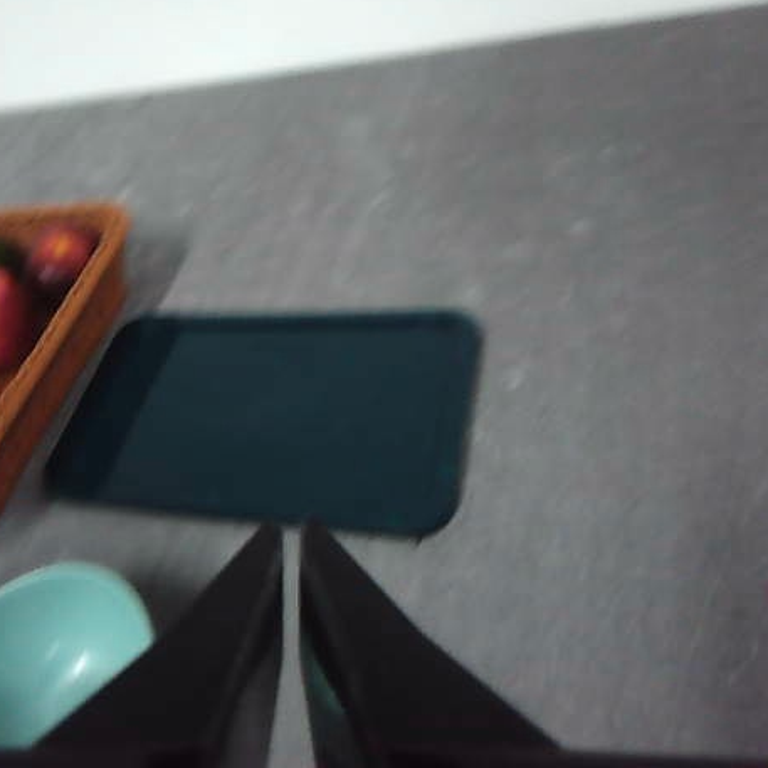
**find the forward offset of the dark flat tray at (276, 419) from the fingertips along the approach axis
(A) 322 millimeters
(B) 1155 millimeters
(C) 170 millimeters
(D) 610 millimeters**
(A)

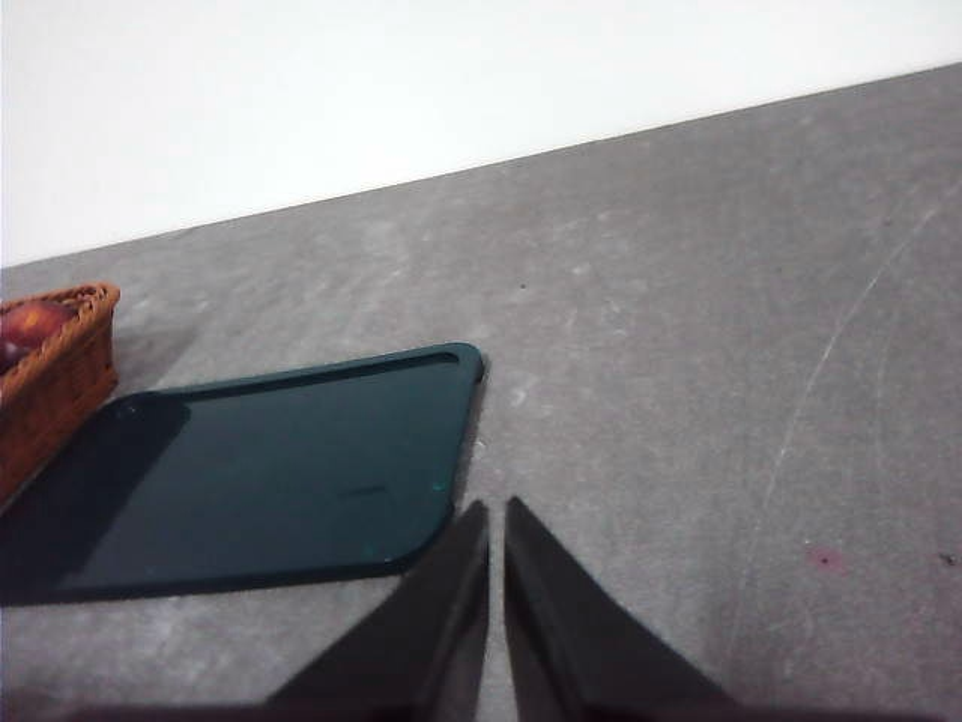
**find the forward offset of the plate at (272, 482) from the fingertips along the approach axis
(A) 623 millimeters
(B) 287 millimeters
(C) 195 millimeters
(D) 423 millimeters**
(C)

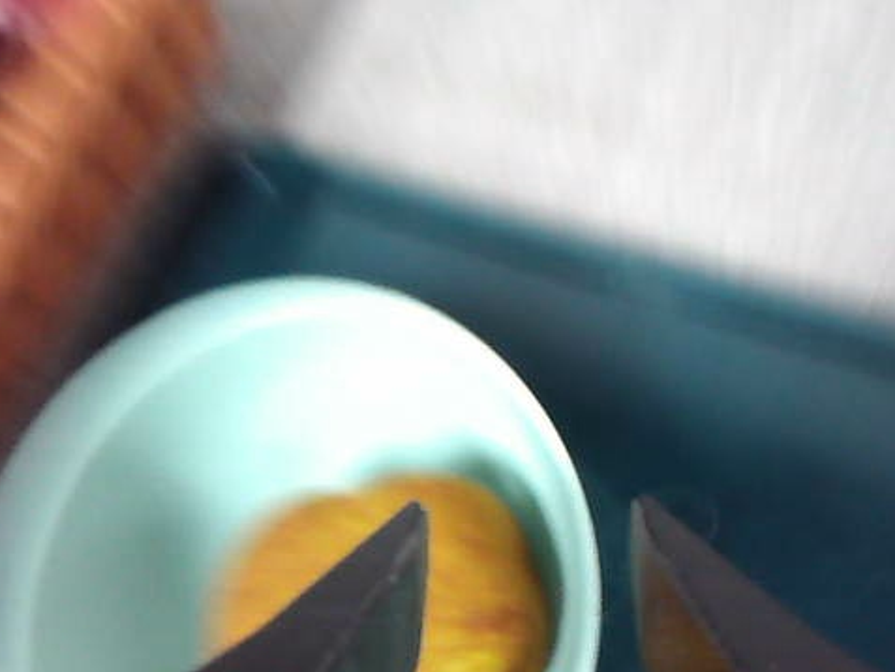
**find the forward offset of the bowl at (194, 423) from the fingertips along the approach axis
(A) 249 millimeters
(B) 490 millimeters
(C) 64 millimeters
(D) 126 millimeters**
(C)

